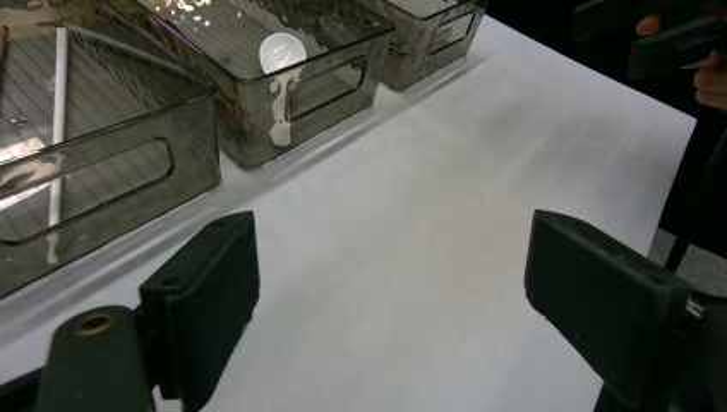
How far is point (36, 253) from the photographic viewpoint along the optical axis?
0.183 metres

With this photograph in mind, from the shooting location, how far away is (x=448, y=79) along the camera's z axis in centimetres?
41.6

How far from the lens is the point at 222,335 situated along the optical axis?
0.249ft

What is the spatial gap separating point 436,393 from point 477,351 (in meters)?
0.038

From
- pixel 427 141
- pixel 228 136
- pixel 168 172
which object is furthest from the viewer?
pixel 427 141

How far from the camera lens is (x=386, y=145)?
0.324m

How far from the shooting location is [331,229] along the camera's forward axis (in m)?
0.257

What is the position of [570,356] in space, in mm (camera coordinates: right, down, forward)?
(130, 94, 231)

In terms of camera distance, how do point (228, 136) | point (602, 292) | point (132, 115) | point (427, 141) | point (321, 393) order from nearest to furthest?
1. point (602, 292)
2. point (321, 393)
3. point (228, 136)
4. point (132, 115)
5. point (427, 141)

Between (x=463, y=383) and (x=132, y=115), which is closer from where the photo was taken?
(x=463, y=383)

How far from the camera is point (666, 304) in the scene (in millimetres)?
61

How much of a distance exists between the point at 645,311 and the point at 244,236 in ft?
0.265

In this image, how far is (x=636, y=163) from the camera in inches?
15.17

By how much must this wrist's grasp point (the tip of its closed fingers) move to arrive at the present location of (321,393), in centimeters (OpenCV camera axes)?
(-3.1, 8.9, 7.7)

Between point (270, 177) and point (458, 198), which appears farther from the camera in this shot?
point (458, 198)

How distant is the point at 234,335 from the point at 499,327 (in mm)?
197

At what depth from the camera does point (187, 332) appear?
0.064 m

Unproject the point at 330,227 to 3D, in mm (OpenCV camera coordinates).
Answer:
(-23, 14, 258)

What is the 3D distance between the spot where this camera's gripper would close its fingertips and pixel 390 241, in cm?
14.8

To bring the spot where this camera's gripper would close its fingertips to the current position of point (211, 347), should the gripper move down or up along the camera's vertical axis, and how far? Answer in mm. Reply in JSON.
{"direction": "down", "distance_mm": 20}

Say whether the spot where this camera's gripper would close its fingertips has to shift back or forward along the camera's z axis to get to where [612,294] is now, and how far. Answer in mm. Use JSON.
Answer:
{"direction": "back", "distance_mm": 43}

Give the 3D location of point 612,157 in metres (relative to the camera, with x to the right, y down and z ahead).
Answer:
(0.260, -0.052, 0.385)

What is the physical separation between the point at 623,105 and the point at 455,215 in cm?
34.1

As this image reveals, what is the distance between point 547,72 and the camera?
1.574 ft

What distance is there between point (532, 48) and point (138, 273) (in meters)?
0.541

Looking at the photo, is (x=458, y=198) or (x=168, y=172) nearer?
(x=168, y=172)

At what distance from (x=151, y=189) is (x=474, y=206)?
227mm
